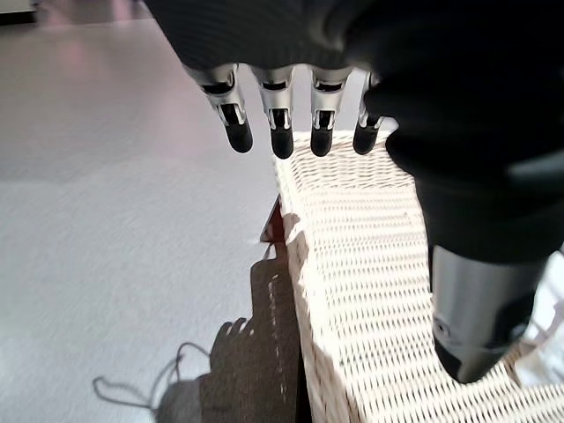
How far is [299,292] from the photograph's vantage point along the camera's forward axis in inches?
8.56

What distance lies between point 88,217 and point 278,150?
0.568m

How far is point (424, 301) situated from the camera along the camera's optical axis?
0.982ft

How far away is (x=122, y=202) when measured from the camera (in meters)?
0.605

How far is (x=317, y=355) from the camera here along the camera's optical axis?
18.7cm

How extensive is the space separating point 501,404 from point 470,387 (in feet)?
0.104

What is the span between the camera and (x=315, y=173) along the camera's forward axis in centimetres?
35.9

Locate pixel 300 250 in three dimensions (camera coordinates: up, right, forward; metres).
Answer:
(-0.020, 0.011, 0.236)

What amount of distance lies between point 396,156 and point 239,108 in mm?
106

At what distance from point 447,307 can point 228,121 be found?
0.438ft

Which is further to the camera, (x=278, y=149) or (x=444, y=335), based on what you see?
(x=278, y=149)

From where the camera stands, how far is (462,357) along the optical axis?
0.268ft

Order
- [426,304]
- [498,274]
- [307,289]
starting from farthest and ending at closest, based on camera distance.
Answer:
1. [426,304]
2. [307,289]
3. [498,274]

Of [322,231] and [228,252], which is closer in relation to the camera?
[322,231]

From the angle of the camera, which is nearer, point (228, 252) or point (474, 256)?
point (474, 256)

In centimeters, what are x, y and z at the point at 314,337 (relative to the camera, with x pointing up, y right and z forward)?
(-7.7, 1.8, 19.3)

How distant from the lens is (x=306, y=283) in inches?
8.55

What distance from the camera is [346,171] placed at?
0.367 metres

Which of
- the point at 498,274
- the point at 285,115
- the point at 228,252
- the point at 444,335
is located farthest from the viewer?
the point at 228,252

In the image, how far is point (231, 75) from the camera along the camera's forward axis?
10.9 cm

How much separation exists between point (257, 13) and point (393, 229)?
0.329 m

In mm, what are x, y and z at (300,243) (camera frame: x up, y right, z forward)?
(-14, 10, 241)

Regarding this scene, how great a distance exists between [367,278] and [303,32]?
0.279m
